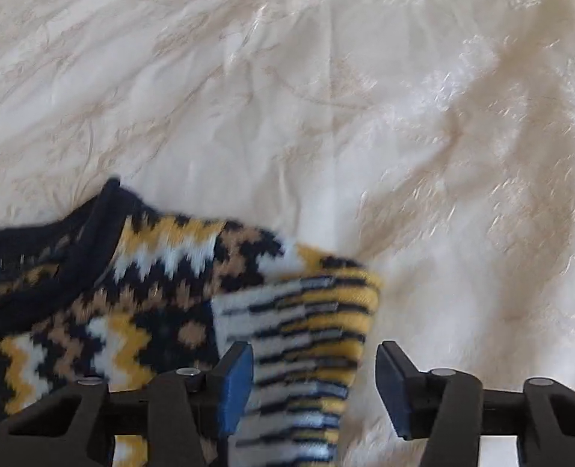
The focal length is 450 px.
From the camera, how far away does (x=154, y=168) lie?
0.26 metres

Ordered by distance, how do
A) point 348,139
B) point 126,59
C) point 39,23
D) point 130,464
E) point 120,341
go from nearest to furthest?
point 130,464 < point 120,341 < point 348,139 < point 126,59 < point 39,23

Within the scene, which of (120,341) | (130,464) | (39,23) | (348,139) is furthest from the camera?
(39,23)

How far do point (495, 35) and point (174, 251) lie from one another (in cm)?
28.1

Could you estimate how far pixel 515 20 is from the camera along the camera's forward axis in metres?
0.31

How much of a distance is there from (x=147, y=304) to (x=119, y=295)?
0.02 meters

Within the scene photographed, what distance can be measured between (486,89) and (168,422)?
265 millimetres

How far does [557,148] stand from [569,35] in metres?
0.14

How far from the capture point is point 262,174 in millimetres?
242

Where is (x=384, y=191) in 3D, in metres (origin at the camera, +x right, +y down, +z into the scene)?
(0.049, -0.022, 0.221)

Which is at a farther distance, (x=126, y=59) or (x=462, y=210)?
(x=126, y=59)

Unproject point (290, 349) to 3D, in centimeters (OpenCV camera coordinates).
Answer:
(0.1, 4.6, 17.7)

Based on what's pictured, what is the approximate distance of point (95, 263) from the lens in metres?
0.22

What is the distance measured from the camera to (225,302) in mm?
199

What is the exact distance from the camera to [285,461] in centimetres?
15.3

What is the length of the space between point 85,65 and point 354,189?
0.967 feet

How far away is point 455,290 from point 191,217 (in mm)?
139

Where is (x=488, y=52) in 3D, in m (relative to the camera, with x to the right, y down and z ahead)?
(0.144, -0.134, 0.284)

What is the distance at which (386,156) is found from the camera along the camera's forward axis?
0.23 meters

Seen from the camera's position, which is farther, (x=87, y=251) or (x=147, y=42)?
(x=147, y=42)

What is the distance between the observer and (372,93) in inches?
10.25

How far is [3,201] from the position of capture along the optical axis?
0.28 metres
